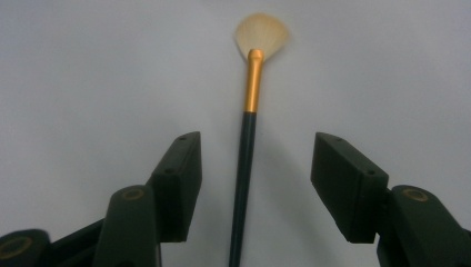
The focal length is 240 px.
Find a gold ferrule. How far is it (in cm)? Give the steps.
Position in the image: (256, 53)
Endpoints: (252, 112), (256, 49)
Span in the image = sqrt((256 - 252)^2 + (112 - 49)^2) = 63 px
Real span: about 3.4 cm
Distance from the camera = focal length * real span / span in the image = 240 * 3.4 / 63 = 13.0 cm
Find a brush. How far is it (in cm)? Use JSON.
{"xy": [262, 35], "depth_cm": 13.6}
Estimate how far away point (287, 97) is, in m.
0.138
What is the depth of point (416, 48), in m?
0.140
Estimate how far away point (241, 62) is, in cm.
13.8
